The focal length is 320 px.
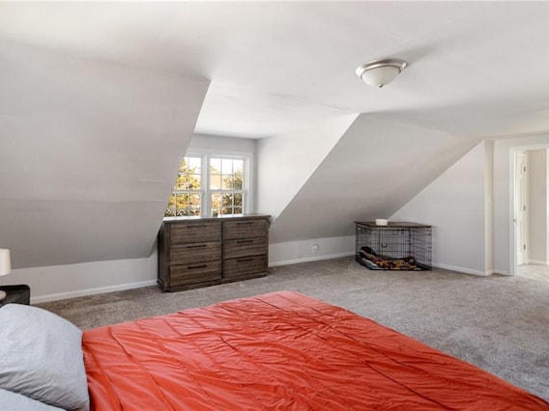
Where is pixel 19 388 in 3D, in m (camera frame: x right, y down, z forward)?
(-0.85, 0.61, 1.04)

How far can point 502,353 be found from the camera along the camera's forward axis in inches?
107

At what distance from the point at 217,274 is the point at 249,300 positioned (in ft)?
7.91

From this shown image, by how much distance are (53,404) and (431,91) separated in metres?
3.37

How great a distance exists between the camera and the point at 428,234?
6011mm

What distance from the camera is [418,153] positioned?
4966 millimetres

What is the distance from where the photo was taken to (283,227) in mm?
5671

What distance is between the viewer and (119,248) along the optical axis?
418 centimetres

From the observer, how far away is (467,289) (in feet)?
14.7

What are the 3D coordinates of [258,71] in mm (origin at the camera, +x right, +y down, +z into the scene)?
(-125, -1040, 2453)

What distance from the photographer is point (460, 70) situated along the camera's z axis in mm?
2462

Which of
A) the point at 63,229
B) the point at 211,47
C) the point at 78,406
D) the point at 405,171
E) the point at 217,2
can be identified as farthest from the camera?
the point at 405,171

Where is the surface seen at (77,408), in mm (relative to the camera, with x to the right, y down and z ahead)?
(-704, 727, 1119)

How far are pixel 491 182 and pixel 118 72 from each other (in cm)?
569

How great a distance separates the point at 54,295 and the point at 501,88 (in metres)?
5.39

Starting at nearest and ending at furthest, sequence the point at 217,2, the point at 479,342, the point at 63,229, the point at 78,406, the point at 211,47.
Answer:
the point at 78,406
the point at 217,2
the point at 211,47
the point at 479,342
the point at 63,229

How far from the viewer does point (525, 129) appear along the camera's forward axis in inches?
179

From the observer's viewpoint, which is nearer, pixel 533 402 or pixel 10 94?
pixel 533 402

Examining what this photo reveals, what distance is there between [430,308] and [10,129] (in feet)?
14.8

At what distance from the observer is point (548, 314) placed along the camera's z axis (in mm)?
3586

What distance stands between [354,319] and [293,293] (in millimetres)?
621

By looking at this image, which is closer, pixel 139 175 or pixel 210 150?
pixel 139 175

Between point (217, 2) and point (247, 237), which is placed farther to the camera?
point (247, 237)
